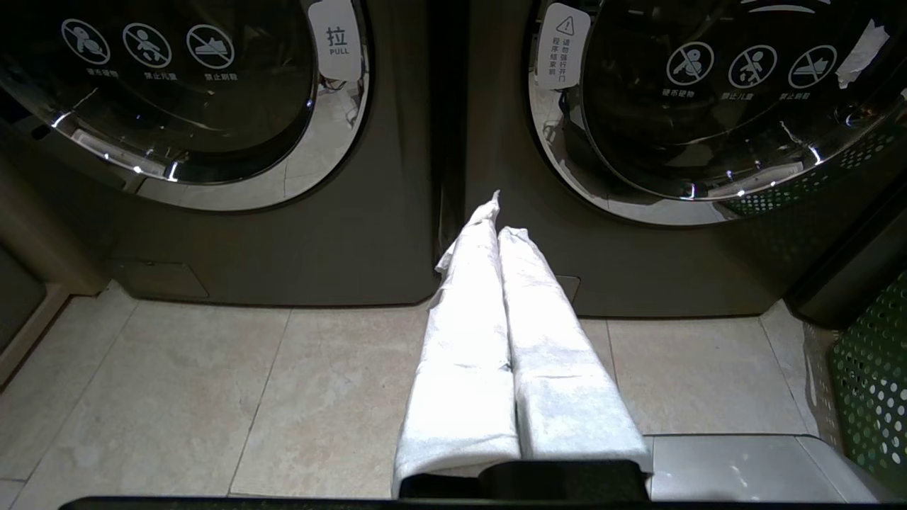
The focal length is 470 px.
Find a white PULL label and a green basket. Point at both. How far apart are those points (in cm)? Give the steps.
White PULL label: at (565, 27), depth ≈ 54.0 cm
Green basket: at (867, 360), depth ≈ 81.9 cm
Offset in the image plane ≈ 74.3 cm
Depth offset = 81.9 - 54.0 = 27.9 cm
Distance = sqrt(offset in the image plane^2 + depth offset^2) = sqrt(74.3^2 + 27.9^2) = 79.4 cm
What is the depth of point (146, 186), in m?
0.724
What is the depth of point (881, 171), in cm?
69.5
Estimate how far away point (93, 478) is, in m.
0.788
